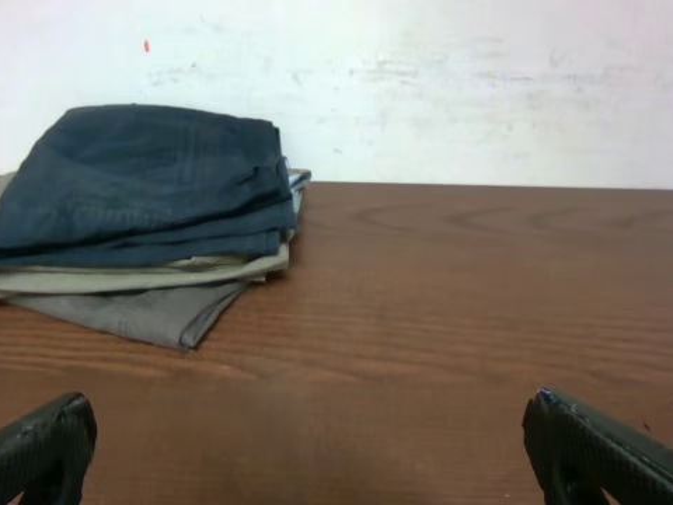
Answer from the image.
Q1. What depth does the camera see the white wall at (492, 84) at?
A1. 21.3 inches

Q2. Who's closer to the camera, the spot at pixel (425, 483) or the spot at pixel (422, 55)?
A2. the spot at pixel (425, 483)

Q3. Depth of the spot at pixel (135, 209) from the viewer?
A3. 14.5 inches

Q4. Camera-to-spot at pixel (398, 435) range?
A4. 11.1 inches

